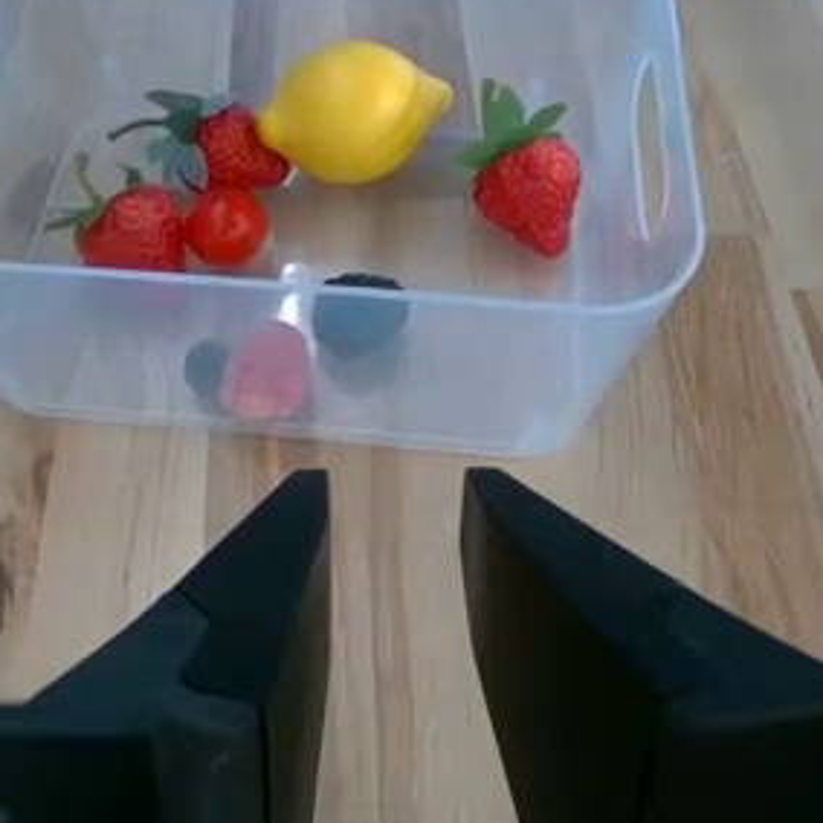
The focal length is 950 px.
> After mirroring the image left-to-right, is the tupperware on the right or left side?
Right.
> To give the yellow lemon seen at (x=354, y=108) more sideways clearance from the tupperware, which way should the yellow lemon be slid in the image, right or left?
Right.
